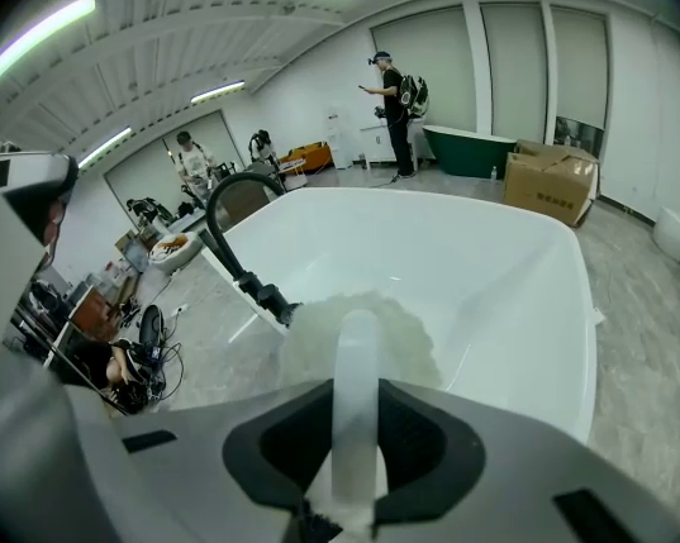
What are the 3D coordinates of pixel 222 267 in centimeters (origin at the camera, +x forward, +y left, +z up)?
(69.3, 46.0, 2.1)

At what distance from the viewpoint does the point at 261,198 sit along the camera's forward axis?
1934 mm

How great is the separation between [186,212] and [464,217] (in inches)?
237.78

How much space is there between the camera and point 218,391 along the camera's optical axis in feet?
2.891

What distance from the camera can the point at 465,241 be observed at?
0.641m

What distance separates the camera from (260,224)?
1.101 m

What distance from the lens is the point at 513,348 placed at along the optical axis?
406 millimetres

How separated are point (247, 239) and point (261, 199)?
1101 mm

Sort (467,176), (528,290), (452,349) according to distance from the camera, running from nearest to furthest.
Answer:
(528,290) → (452,349) → (467,176)

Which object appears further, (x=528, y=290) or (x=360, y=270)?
(x=360, y=270)

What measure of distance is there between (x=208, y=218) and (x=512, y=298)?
3.097 feet

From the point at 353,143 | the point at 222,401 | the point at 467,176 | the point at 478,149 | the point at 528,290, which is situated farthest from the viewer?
the point at 353,143

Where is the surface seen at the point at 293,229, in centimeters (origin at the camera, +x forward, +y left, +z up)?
(122.2, 30.4, 27.2)

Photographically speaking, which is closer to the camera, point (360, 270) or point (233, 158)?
point (360, 270)

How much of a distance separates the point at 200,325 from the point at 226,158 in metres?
5.322

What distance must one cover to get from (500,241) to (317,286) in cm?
93.9

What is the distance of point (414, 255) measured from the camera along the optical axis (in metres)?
0.834

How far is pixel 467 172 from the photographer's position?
203.8 centimetres

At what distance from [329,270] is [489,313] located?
0.900 m

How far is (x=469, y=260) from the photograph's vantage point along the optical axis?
65.8 cm

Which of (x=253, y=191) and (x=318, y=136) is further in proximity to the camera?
(x=318, y=136)

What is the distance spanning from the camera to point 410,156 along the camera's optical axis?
7.851ft

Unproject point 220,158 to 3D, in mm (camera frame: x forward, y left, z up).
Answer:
(4558, 3325, 3154)
